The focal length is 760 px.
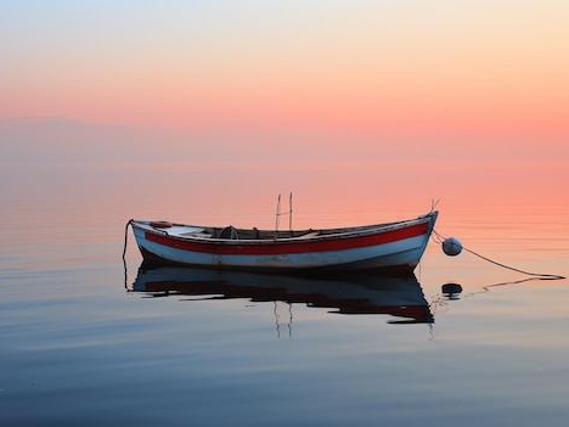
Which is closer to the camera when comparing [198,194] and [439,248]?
[439,248]

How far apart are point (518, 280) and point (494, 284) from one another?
1.08 m

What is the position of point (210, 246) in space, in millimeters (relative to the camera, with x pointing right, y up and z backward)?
(-2524, -1127, -26025)

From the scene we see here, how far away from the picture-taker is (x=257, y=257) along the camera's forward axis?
2547cm

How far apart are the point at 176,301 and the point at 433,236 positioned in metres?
20.3

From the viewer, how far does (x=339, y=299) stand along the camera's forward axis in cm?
2116

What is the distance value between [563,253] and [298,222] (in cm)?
1966

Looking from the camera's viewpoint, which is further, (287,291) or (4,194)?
(4,194)

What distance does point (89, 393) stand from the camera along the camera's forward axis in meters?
11.6

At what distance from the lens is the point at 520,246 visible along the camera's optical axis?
112ft

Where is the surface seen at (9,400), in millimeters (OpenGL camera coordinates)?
(-4133, -2812, -11262)

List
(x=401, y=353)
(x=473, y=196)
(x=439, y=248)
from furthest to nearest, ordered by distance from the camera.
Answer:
(x=473, y=196), (x=439, y=248), (x=401, y=353)

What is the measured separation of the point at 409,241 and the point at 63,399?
15.1 m

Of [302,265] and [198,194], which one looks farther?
[198,194]

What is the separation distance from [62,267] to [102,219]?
69.3ft

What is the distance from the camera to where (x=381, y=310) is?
771 inches

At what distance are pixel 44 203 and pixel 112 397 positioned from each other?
176 feet

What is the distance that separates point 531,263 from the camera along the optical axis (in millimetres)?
28657

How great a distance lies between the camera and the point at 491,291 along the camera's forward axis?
22548 mm

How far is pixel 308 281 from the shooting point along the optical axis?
954 inches

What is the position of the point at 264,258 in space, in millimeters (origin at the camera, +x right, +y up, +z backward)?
(-672, -1501, -25385)

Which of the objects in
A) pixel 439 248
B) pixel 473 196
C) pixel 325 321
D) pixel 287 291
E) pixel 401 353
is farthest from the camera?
pixel 473 196

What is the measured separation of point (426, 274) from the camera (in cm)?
2639
